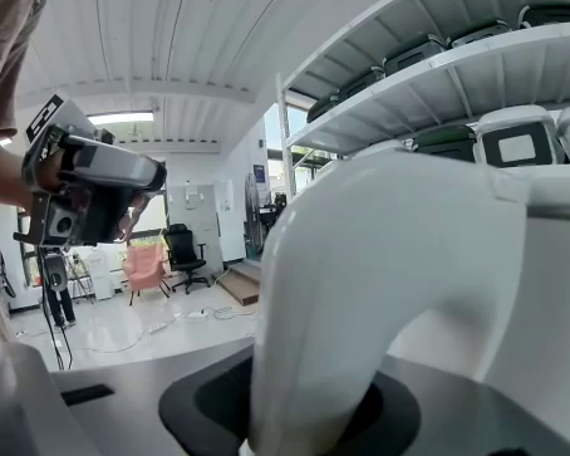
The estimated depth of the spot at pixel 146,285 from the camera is 2.57 m.
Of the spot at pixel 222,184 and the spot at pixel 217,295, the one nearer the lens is the spot at pixel 217,295.
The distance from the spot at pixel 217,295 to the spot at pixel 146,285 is 1.23 m.
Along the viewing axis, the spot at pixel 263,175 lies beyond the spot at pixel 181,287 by 1.70 m.
